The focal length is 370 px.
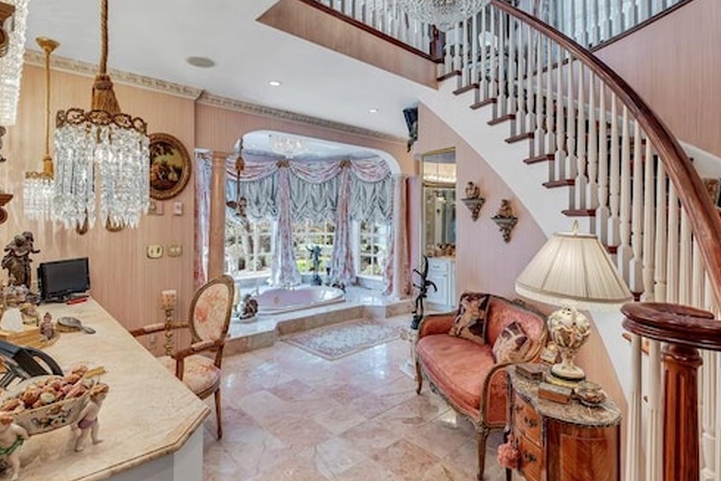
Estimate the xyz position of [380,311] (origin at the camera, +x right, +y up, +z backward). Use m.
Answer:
(0.29, -1.05, -5.53)

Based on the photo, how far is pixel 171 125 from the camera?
3.61m

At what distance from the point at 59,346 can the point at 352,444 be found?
181cm

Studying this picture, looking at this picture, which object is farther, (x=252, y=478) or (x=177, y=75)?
(x=177, y=75)

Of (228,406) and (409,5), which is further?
(228,406)

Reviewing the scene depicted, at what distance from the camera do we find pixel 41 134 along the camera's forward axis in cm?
292

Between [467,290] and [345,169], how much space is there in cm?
400

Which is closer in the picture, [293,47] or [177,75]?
[293,47]

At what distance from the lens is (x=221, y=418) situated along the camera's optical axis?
2702 millimetres

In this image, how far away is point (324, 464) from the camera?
2288mm

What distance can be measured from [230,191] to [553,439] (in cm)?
573

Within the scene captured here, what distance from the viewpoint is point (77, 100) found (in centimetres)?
309

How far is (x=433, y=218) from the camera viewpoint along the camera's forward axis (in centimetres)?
634

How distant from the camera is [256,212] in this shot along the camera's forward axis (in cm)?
633

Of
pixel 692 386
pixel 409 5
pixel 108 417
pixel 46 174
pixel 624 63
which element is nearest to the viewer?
pixel 692 386

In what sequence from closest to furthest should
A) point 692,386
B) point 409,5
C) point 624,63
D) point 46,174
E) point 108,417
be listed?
point 692,386
point 108,417
point 409,5
point 46,174
point 624,63

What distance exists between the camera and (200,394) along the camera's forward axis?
2297 mm

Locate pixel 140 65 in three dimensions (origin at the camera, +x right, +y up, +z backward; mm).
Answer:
(-1868, 1487, -3116)

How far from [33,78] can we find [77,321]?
6.88 feet

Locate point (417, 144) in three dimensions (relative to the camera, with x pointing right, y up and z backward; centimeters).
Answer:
(60, 101, -393)

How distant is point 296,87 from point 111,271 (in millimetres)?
2424

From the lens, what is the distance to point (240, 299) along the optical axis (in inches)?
203

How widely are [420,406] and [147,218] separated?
2.98 meters
